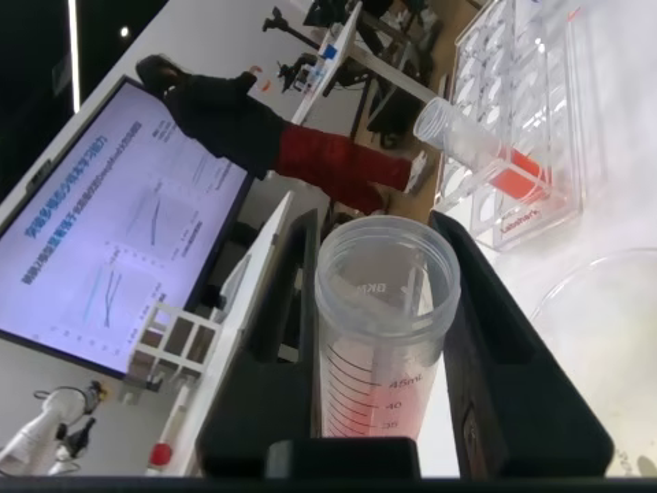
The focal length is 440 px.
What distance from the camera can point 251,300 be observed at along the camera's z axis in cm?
148.9

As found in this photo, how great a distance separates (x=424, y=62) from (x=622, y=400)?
328.3 cm

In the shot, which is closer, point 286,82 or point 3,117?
point 286,82

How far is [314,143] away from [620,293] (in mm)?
2194

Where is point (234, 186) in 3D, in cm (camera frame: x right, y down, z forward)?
(-68.4, -43.6, 325.9)

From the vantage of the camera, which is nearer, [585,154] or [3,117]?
[585,154]

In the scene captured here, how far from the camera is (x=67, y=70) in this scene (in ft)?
16.75

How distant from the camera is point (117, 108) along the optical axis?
3065mm

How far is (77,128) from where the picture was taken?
3047 millimetres

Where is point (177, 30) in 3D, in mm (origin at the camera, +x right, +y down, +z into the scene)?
(-1310, -1871, 3837)

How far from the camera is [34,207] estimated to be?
8.602 feet

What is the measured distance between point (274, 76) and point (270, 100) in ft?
1.06

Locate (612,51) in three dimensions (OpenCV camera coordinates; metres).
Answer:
(0.227, -0.155, 0.344)

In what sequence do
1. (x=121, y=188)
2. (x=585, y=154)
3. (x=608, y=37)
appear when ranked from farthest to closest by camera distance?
(x=121, y=188), (x=608, y=37), (x=585, y=154)

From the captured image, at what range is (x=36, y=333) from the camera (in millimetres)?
2395

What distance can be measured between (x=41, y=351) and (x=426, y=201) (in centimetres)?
219.6

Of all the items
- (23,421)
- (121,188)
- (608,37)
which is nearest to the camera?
(608,37)

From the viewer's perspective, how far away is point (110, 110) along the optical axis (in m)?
3.04

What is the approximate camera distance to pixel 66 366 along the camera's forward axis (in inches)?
103.48

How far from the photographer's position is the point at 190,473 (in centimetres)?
122.8

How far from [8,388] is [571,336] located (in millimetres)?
3030

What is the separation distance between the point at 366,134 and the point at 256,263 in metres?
2.76

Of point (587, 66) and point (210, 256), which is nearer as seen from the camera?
point (587, 66)
